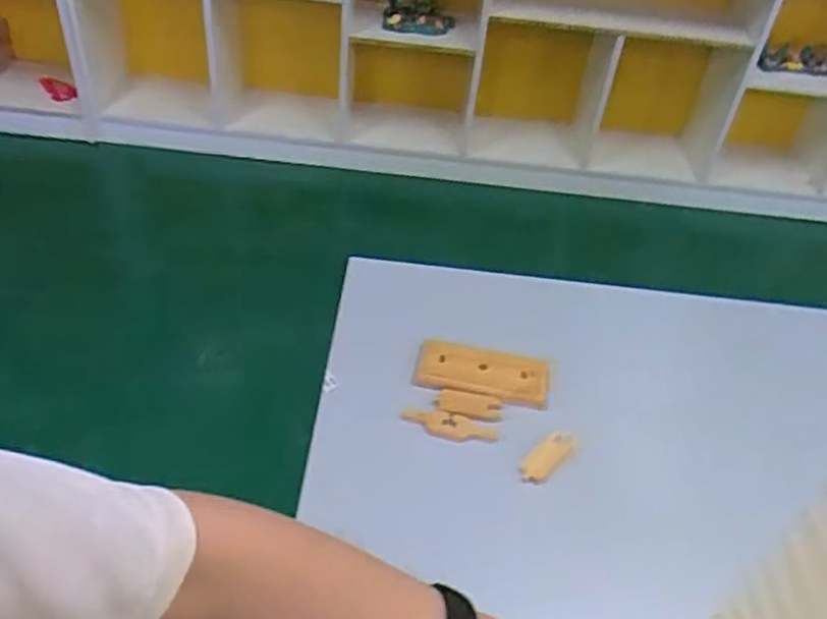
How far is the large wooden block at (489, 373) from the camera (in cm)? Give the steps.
Edge pixels: (416, 360), (549, 385)
Actual span ~ 13.5 cm
Span in the image = sqrt((549 - 416)**2 + (385 - 360)**2) = 135 px
Focal length ~ 730 px
Distance from the camera = focal length * actual span / span in the image = 730 * 13.5 / 135 = 73.0 cm
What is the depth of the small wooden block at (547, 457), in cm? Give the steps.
Edge pixels: (522, 480), (570, 434)
Actual span ~ 6.1 cm
Span in the image = sqrt((570 - 522)**2 + (480 - 434)**2) = 66 px
Distance from the camera = focal length * actual span / span in the image = 730 * 6.1 / 66 = 67.5 cm
